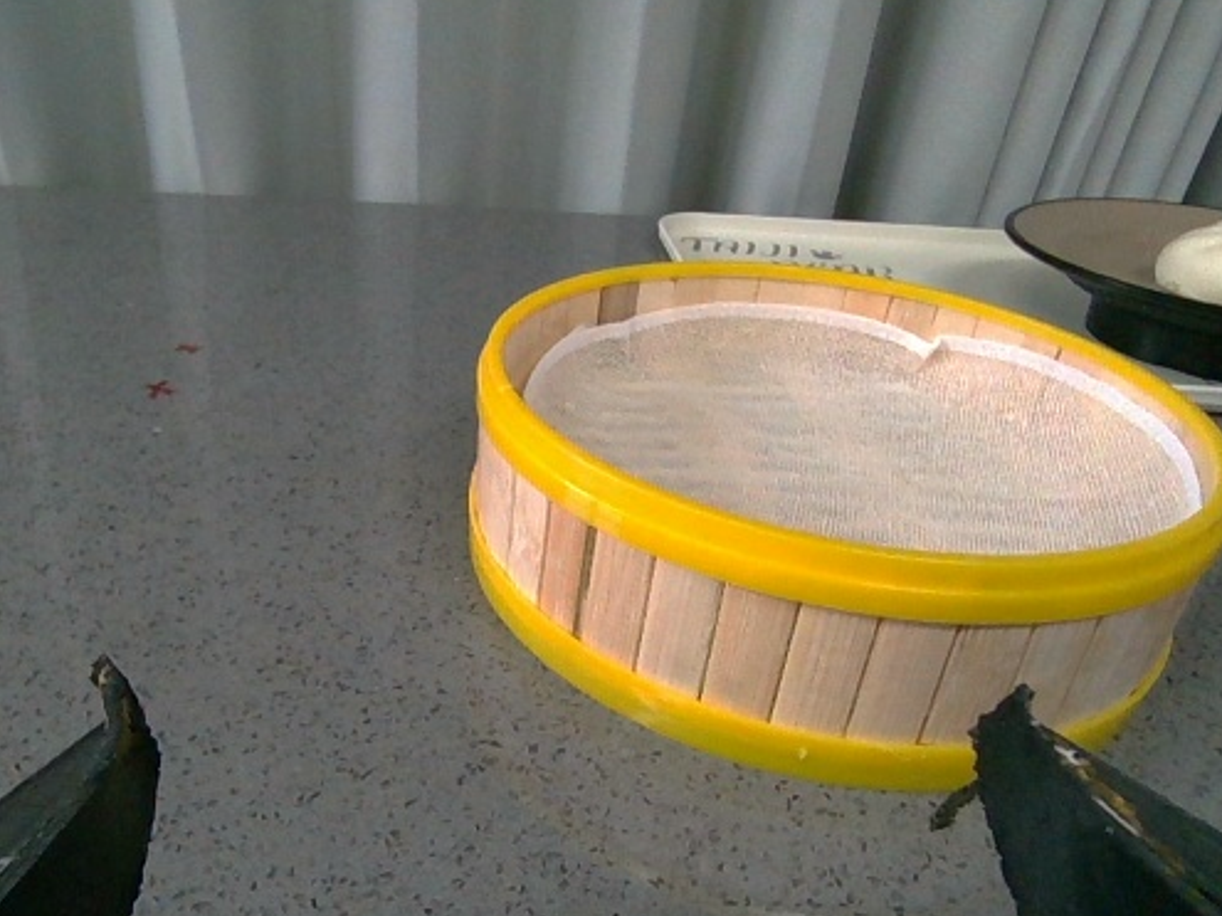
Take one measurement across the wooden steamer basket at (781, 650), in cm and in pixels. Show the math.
True size ≈ 18.0 cm
Edges: (478, 455), (1187, 597)
Size in pixels = sqrt((1187 - 478)^2 + (597 - 455)^2) = 723 px
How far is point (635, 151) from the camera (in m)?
0.69
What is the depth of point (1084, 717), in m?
0.24
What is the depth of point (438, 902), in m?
0.21
